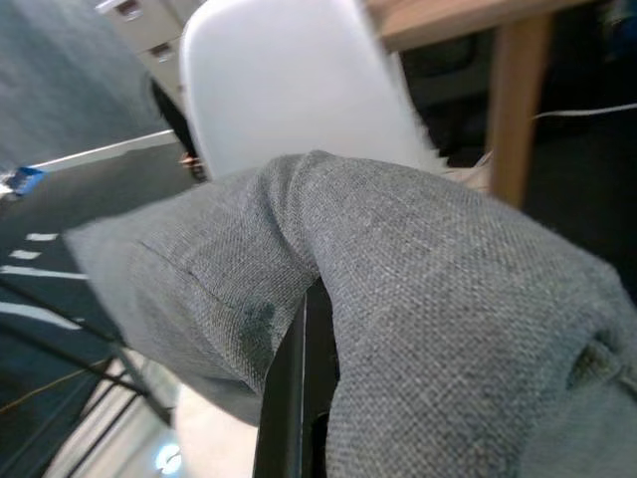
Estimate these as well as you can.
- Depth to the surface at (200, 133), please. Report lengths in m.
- 0.580 meters
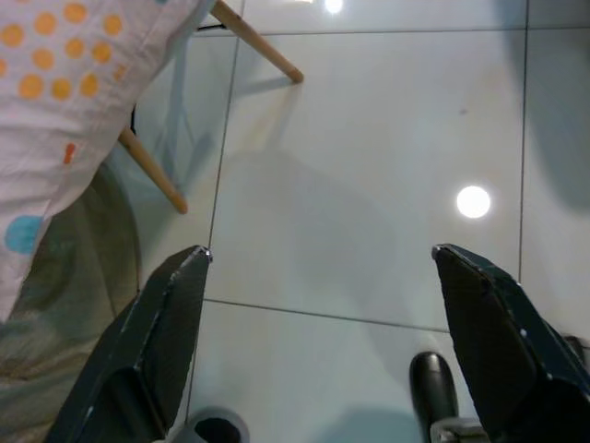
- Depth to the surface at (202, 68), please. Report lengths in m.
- 0.883 meters
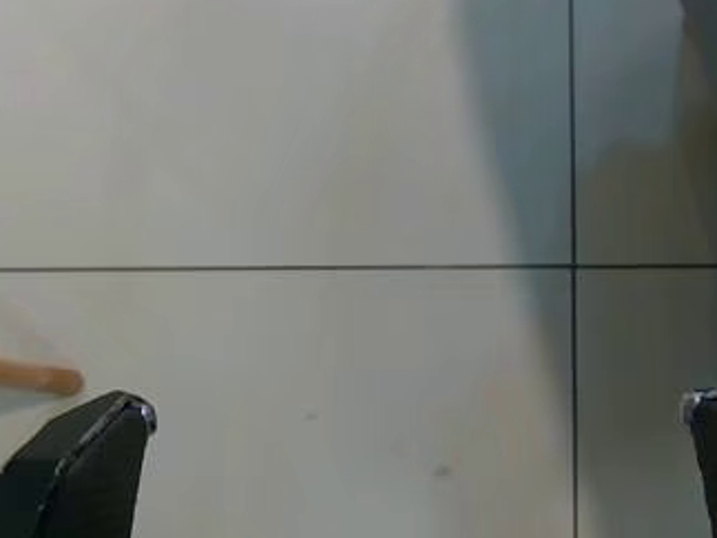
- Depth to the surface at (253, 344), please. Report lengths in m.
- 0.779 meters
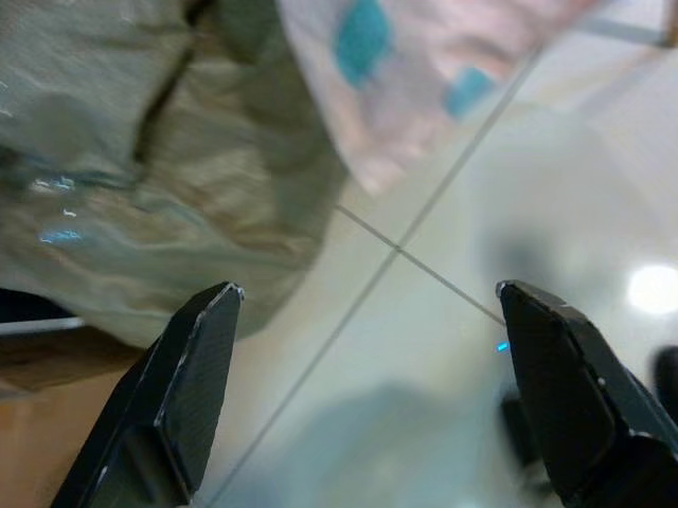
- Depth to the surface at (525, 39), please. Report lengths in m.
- 0.225 meters
